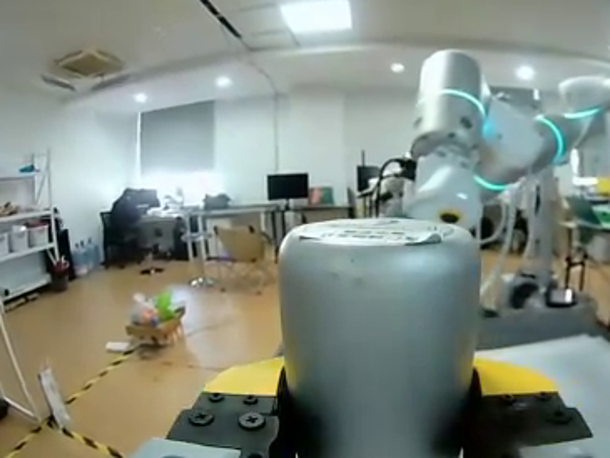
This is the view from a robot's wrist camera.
Check which of the spot at pixel (331, 117) and the grey inspection probe @ (378, 281) is farther from the camera.
[a] the grey inspection probe @ (378, 281)
[b] the spot at pixel (331, 117)
=> b
What's the camera depth reading for the spot at pixel (458, 12)?
[a] 2.61 m
[b] 3.68 m
=> a
Along the viewing direction, how far away is the spot at pixel (204, 326)?
[a] 5.30 m
[b] 2.78 m
=> b
Does the gap between the lens and the spot at pixel (144, 178) exceed 9 m?
[a] No
[b] Yes
=> a
At what distance from the camera does the spot at pixel (166, 259) appear?
[a] 18.55 m
[b] 35.36 m
[c] 9.73 m
[d] 5.11 m
=> d
Depth estimate for the spot at pixel (206, 315), please.
[a] 6.30 m
[b] 3.05 m
=> b
Find the real distance, not the image one, between the spot at pixel (204, 326) and the grey inspection probe @ (378, 281).
[a] 2.96 m
[b] 6.46 m
=> a
How far back from the lens is the spot at pixel (208, 45)?
[a] 3.43 m
[b] 11.95 m
[c] 22.31 m
[d] 6.40 m
=> a
